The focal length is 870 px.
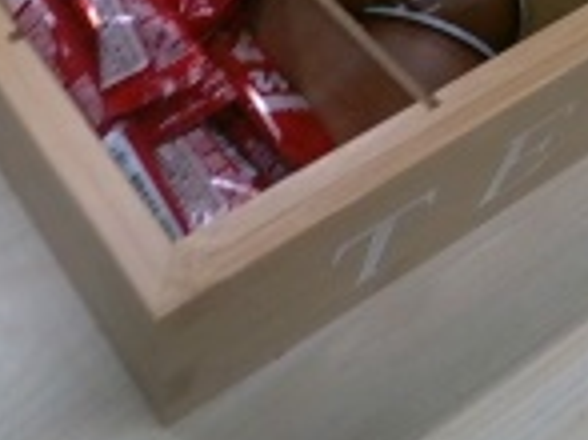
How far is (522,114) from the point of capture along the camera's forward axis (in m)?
0.215

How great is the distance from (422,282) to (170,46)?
0.107 meters

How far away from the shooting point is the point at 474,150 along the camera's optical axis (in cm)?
21.3

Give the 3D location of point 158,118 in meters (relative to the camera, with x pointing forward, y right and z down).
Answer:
(0.208, -0.033, -0.025)

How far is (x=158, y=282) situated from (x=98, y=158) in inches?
1.28

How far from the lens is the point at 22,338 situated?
24.0 centimetres

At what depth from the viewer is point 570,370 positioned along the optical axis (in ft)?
0.831

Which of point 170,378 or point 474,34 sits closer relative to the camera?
point 170,378

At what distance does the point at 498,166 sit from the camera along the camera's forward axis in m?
0.236

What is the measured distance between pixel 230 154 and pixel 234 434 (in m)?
0.074

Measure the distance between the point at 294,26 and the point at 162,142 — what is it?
4.8cm

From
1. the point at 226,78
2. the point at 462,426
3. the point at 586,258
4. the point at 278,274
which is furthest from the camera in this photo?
the point at 586,258

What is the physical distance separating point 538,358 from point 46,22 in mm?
161

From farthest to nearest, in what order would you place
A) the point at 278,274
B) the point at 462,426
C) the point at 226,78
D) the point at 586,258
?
the point at 586,258 → the point at 462,426 → the point at 226,78 → the point at 278,274

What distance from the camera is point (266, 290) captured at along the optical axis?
195 mm

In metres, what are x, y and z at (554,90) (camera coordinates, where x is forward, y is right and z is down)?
(0.215, 0.060, -0.031)

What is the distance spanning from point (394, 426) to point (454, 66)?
0.096 meters

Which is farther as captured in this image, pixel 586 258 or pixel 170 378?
pixel 586 258

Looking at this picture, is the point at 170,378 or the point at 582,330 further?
the point at 582,330

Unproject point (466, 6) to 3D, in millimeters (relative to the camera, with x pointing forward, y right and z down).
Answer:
(246, 47, -60)

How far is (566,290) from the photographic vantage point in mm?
265

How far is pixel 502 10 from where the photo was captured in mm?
250

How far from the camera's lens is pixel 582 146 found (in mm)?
275
